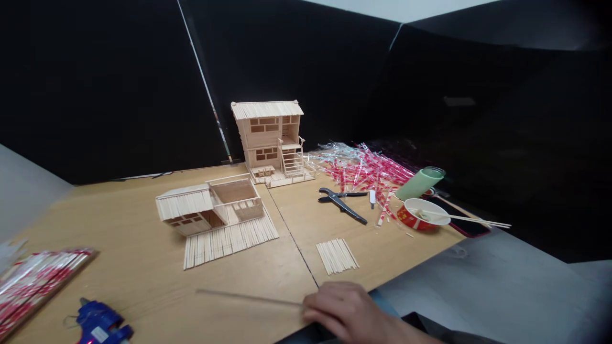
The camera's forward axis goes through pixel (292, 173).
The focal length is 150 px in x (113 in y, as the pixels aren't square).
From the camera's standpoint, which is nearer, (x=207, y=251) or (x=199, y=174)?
(x=207, y=251)

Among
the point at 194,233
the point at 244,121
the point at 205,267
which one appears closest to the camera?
the point at 205,267

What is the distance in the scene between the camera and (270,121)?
0.471 m

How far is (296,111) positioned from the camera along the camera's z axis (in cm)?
48.3

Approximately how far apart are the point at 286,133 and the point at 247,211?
0.431 meters

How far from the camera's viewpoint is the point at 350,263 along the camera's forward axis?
13.46 inches

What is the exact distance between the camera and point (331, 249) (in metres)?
0.368

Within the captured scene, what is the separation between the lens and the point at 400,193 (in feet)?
1.739

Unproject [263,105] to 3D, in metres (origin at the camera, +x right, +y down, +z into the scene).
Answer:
(-0.087, -0.274, 0.456)

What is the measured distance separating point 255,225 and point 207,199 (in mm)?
161

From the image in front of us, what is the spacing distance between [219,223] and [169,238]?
11.5 cm

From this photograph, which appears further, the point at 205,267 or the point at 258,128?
the point at 258,128

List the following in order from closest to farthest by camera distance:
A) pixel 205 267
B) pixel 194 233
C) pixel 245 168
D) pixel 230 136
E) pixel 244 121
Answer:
pixel 205 267, pixel 194 233, pixel 244 121, pixel 230 136, pixel 245 168

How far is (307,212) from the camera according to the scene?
464 mm

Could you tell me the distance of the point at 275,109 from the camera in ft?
1.516

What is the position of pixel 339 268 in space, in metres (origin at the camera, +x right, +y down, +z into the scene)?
(0.105, 0.275, 0.332)

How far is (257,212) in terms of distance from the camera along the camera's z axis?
410 millimetres

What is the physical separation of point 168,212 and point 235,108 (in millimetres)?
381

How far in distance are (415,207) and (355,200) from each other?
0.162m

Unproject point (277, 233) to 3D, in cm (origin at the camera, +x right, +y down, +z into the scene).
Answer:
(-3.9, 20.7, 39.7)

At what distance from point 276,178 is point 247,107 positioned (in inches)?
12.97

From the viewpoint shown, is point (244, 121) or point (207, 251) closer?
point (207, 251)

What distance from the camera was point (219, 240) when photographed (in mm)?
374
